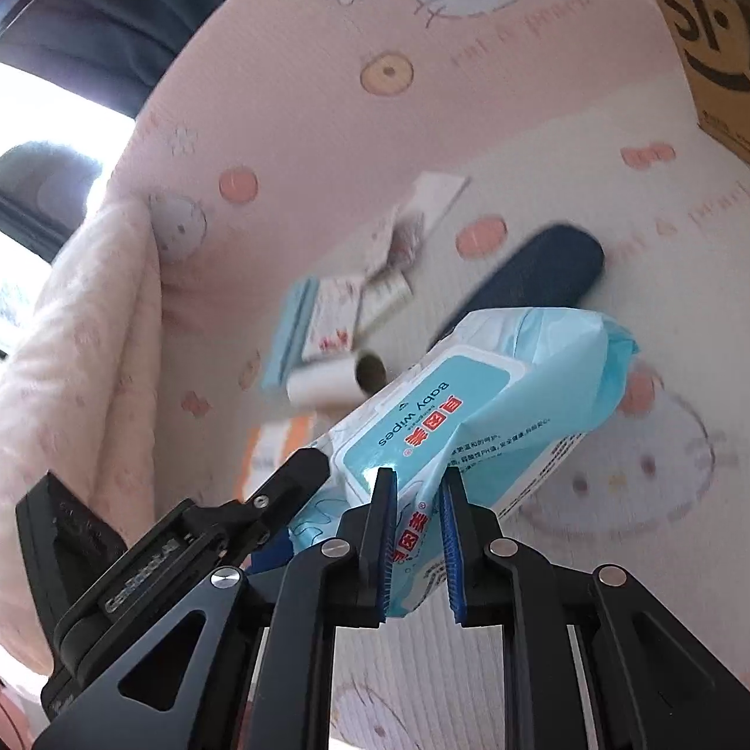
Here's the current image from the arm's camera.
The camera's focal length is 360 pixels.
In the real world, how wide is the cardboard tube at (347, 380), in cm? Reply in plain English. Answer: Side to side, the width of the cardboard tube at (347, 380) is about 4.4 cm.
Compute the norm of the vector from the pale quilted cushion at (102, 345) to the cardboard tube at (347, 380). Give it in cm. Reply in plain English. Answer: The distance separating the pale quilted cushion at (102, 345) and the cardboard tube at (347, 380) is roughly 31.6 cm.
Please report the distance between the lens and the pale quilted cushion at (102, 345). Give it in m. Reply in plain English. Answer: Measured from the camera, the pale quilted cushion at (102, 345) is 0.312 m away.
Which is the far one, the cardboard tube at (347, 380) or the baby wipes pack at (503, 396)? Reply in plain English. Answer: From the camera's viewpoint, the farther of the cardboard tube at (347, 380) and the baby wipes pack at (503, 396) is the cardboard tube.
